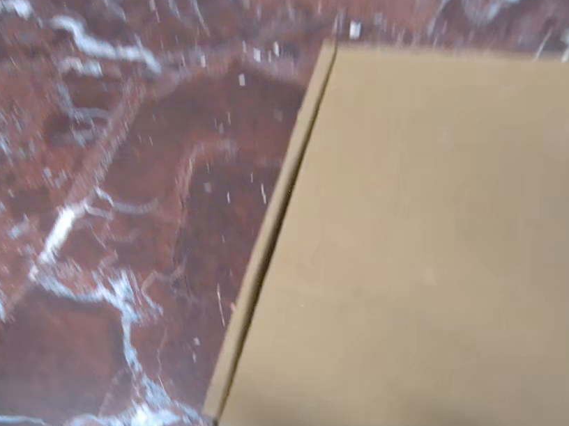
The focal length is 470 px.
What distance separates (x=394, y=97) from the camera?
20.2 cm

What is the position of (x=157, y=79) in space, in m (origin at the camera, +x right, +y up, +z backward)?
(-0.082, 0.079, -0.292)

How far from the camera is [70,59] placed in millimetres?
313

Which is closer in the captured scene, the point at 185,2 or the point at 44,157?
the point at 44,157

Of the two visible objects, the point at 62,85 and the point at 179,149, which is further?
the point at 62,85

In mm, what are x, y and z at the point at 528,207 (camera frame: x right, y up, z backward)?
(76, 1, -179)

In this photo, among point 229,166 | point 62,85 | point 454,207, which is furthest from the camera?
point 62,85

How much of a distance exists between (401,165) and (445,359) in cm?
6.6

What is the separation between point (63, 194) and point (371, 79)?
0.598ft

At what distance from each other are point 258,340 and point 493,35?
18.9 cm

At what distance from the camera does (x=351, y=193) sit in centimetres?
18.8

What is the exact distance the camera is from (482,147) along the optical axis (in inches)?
7.45

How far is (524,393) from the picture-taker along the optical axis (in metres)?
0.159

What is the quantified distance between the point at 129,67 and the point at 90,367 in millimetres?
181

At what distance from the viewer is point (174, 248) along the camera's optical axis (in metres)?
0.242

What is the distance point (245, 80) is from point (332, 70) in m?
0.083

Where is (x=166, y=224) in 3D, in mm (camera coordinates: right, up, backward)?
(-65, -6, -249)

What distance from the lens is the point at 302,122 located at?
7.96 inches

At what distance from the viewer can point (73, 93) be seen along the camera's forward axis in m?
0.300

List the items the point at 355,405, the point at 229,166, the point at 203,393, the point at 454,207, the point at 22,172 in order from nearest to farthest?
the point at 355,405
the point at 454,207
the point at 203,393
the point at 229,166
the point at 22,172

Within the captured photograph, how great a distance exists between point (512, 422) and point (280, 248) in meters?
0.085

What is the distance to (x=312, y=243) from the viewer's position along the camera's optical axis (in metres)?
0.182
